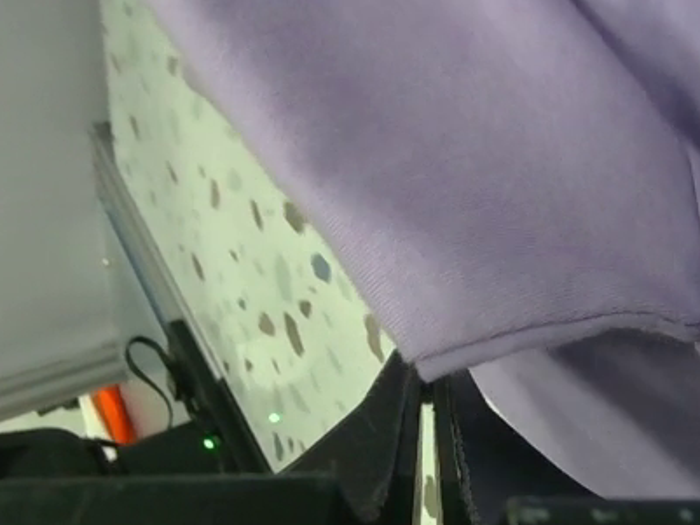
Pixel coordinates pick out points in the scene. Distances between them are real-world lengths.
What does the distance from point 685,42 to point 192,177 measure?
32.5 centimetres

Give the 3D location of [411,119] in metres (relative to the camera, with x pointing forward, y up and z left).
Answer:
(0.118, 0.024, -0.011)

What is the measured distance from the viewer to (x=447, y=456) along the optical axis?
0.288 feet

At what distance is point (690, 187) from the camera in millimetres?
103

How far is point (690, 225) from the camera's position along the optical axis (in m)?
0.100

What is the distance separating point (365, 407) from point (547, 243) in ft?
0.126

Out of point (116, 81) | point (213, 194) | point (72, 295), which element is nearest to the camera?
point (213, 194)

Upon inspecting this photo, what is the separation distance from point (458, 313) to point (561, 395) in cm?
5.0

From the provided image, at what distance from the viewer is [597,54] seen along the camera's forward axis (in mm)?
114

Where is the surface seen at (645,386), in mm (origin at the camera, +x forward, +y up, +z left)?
(124, -24, -56)

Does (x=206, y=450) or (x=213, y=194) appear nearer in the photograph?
(x=213, y=194)

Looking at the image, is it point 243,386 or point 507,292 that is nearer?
point 507,292

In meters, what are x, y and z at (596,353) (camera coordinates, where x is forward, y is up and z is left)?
(0.129, -0.018, -0.048)

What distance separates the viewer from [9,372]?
738 millimetres

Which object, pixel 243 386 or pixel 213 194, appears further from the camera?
pixel 243 386

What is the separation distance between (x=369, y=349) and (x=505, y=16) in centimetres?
16.0

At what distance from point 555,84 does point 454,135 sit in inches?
0.76

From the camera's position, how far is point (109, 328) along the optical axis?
2.523ft

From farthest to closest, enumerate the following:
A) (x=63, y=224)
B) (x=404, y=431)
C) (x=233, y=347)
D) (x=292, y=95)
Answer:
(x=63, y=224), (x=233, y=347), (x=292, y=95), (x=404, y=431)

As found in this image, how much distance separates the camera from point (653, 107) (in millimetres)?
110

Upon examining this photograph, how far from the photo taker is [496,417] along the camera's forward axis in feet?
0.332

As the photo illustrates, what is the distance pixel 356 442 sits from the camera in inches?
3.69

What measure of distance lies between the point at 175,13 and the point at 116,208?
1.563ft
